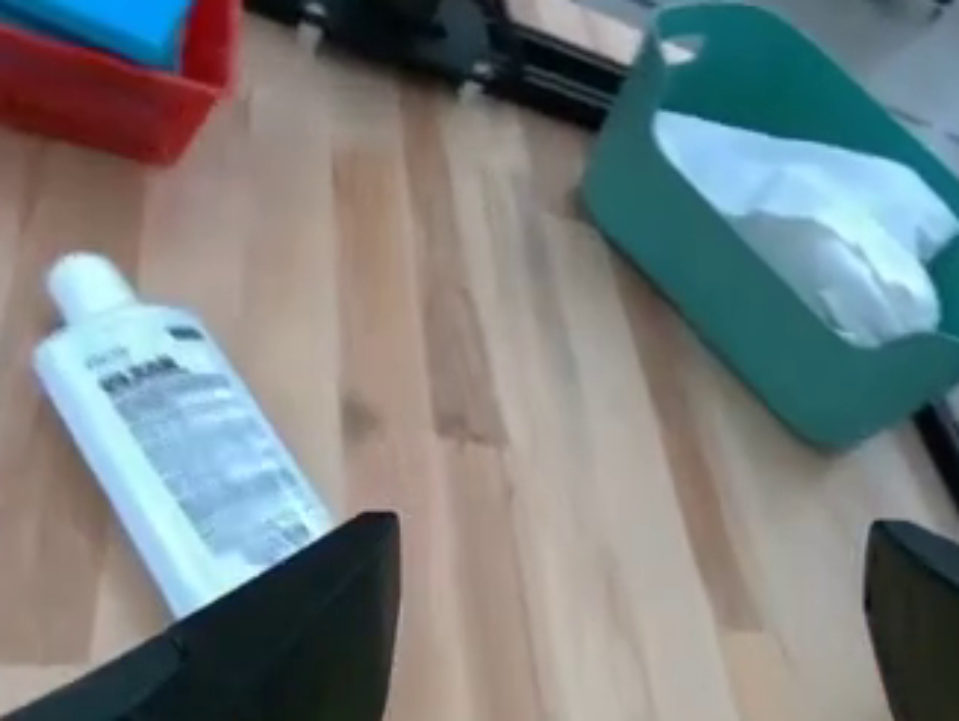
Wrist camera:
1. In the picture, do the jaws of the gripper sit to the left or to the right of the bottle at (222, 507)?
right
2. If the gripper were moved 9 cm forward, would its fingertips stop short of the bottle at (222, 507)? Reply YES or NO.
YES
